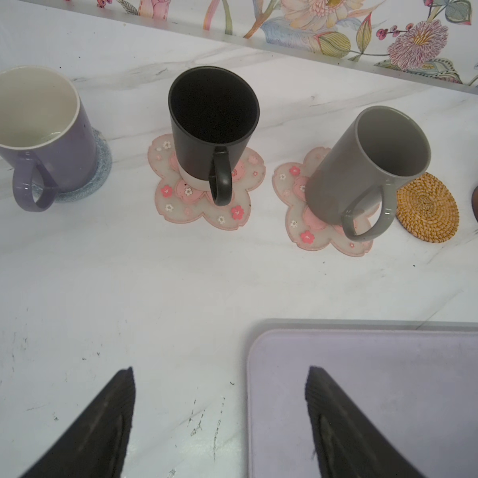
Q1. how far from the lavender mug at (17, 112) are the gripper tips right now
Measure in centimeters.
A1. roughly 31.4 centimeters

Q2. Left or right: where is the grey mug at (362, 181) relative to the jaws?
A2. For the grey mug at (362, 181), it's right.

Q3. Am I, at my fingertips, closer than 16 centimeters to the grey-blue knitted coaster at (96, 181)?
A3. No

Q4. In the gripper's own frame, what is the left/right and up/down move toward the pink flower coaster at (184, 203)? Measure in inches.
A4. Move the gripper 1.8 inches to the left and 1.2 inches down.

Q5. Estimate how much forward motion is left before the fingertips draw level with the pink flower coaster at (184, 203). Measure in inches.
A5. 9.7 inches.

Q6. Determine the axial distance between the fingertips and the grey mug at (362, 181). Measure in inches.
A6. Roughly 7.8 inches.

